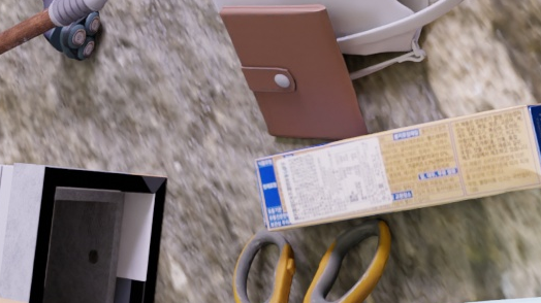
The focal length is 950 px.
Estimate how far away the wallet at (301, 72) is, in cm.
68.5
